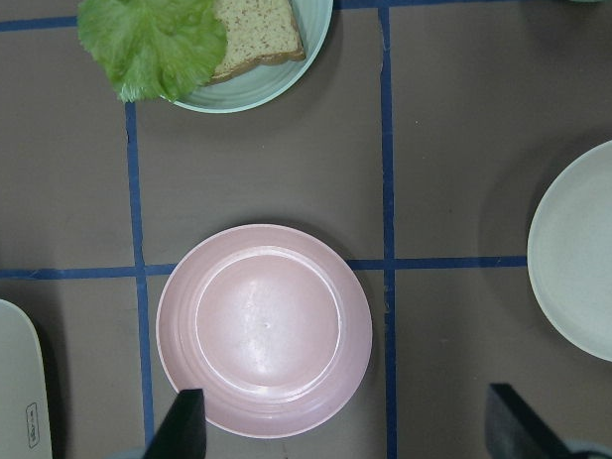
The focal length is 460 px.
What's the depth to the point at [475, 405]? It's 44.1 cm away.
What's the 3D distance the point at [339, 376] to the point at [410, 320]? Best guess: 8.5 cm.
Checking: how far is the point at [279, 379] from the point at [507, 401]? 34.0 cm
Taking the point at [507, 401] as the closer one, how much farther is the point at [410, 320]? Looks like 30.8 cm.
How far is the point at [339, 376] from me, looking through this camera? I'd estimate 43.5 cm.
What distance is the point at [178, 92] from the camera at? Around 41.1 cm.
